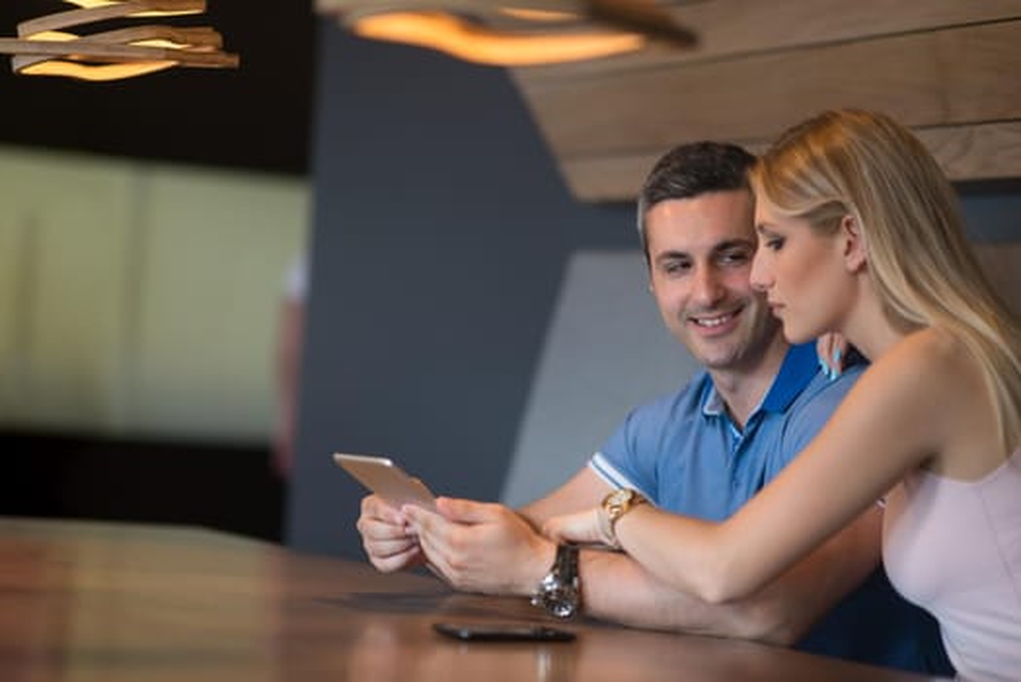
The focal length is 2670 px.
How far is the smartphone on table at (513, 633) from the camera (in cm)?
245.9
